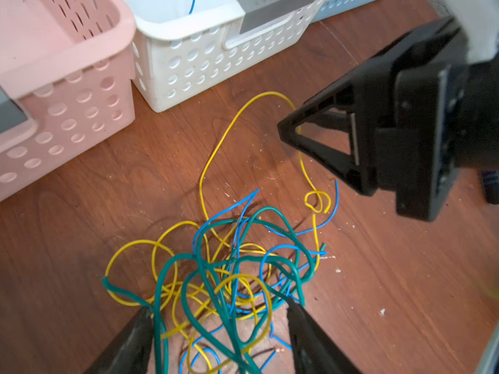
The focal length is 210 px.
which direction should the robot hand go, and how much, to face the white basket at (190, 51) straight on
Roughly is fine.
0.02 meters left, 0.10 meters up

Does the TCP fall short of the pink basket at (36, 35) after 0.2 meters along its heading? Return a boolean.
False

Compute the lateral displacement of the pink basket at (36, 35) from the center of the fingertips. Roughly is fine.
0.15 meters left

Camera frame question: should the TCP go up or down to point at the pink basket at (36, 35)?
Up

